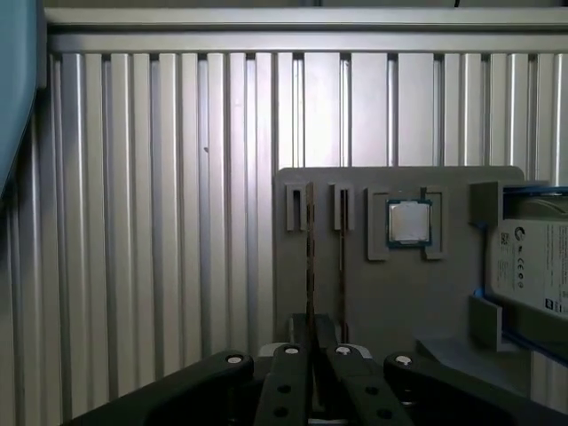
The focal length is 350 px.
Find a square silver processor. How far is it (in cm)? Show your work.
Location: (409, 216)
Endpoints: (409, 201), (409, 244)
Size in the image = 244 − 201 = 43 px
Real size ≈ 3.4 cm
Distance from the camera = focal length × real size / size in the image = 350 × 3.4 / 43 = 27.7 cm
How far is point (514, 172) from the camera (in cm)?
29.0
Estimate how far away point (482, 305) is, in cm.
27.3
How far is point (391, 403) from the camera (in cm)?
8.3
